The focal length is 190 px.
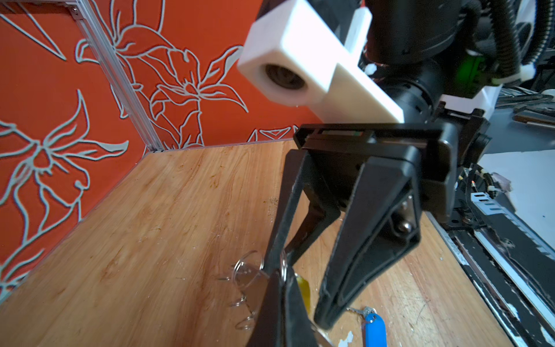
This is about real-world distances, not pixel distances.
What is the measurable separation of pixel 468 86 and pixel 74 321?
543 mm

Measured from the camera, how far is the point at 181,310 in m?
0.27

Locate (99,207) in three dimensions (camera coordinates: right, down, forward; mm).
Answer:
(-437, 91, 462)

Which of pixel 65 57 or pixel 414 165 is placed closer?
pixel 414 165

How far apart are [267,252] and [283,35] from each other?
0.340 feet

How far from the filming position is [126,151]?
1.960 ft

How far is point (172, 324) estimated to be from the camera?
0.26m

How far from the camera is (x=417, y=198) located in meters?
0.10

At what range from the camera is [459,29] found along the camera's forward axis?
146 millimetres

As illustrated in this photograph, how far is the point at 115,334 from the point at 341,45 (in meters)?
0.40

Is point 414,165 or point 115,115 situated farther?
point 115,115

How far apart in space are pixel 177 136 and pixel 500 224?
844 mm

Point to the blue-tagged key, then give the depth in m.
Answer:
(375, 330), 0.226 m

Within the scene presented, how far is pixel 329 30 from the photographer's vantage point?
0.230 feet

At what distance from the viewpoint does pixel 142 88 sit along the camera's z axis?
60.5 cm

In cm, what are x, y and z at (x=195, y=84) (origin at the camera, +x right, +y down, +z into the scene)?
(-26.6, -23.8, 59.5)

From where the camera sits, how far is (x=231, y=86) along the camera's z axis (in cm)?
59.8

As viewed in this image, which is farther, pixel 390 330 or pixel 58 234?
pixel 58 234
